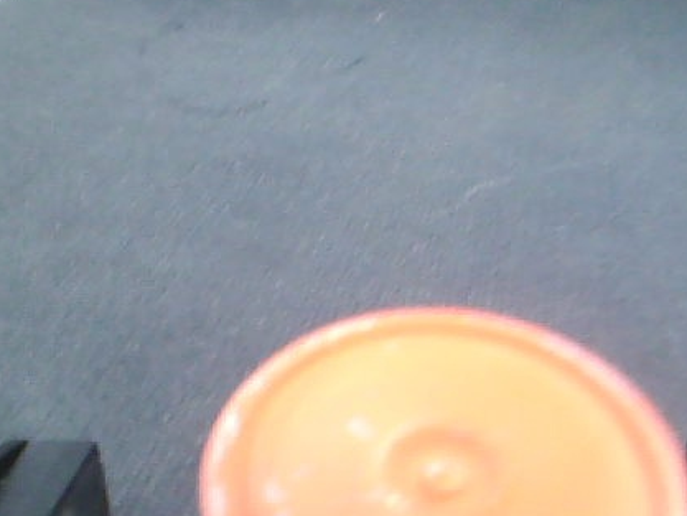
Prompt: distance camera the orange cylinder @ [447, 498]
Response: It's 80 mm away.

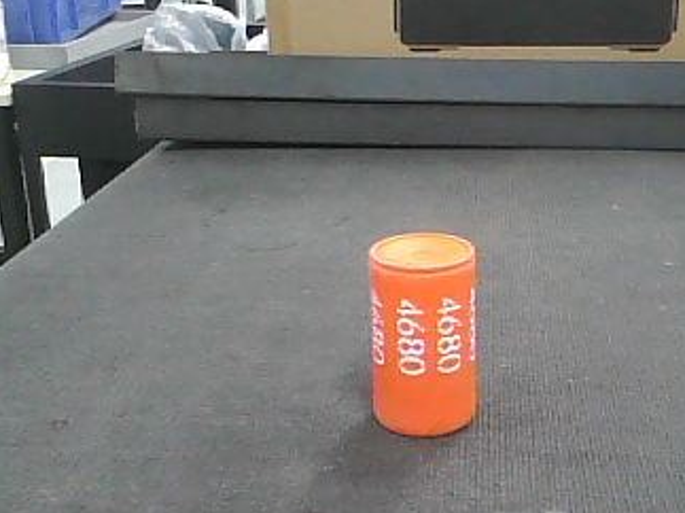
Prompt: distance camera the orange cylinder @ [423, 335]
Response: It's 438 mm away.

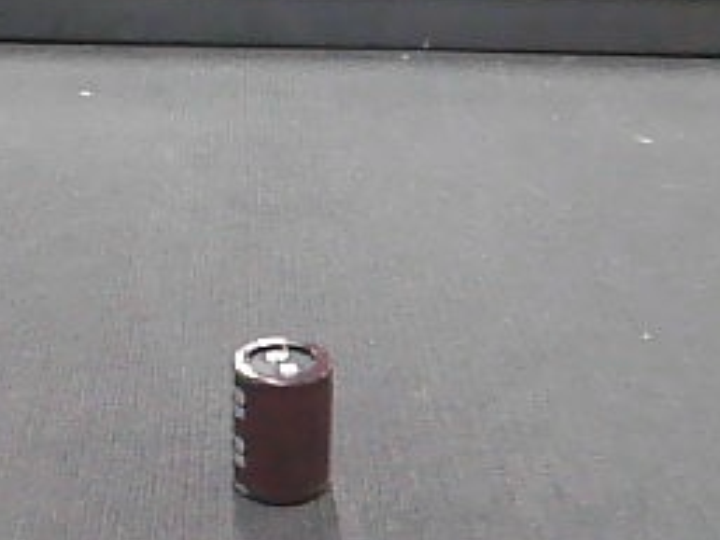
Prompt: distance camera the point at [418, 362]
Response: It's 505 mm away.

